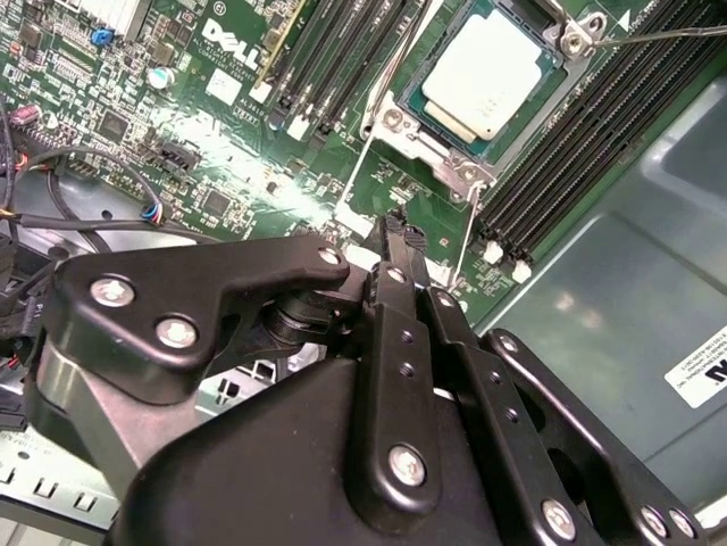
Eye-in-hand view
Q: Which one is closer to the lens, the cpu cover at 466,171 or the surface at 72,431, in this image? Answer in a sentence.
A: Between the cpu cover at 466,171 and the surface at 72,431, the lens is nearest to the surface at 72,431.
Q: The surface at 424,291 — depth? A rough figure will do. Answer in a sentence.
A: The distance from the camera to the surface at 424,291 is 13 cm.
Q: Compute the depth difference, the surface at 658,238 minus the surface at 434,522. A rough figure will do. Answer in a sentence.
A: The distance from the camera to the surface at 658,238 minus the distance to the surface at 434,522 comes out to 13 cm.
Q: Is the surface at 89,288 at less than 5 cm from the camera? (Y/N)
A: N
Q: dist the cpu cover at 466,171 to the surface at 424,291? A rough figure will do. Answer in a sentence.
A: Measured point to point, the cpu cover at 466,171 and the surface at 424,291 are 11 cm apart.
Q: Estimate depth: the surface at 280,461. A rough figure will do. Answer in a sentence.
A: In this image, the depth of the surface at 280,461 is roughly 6 cm.
